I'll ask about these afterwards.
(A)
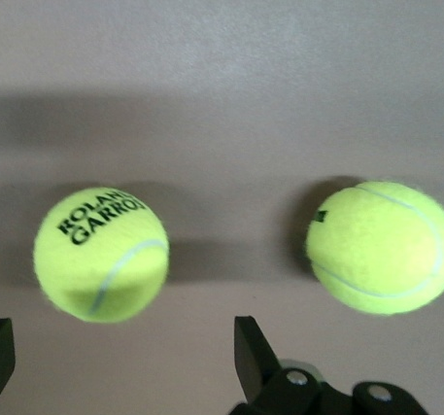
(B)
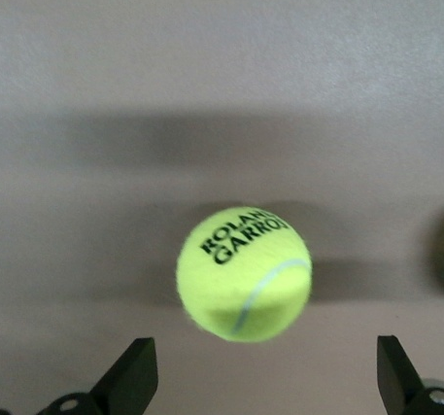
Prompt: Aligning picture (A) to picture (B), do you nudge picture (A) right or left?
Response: right

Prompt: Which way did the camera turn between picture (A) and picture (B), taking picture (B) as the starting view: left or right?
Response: right

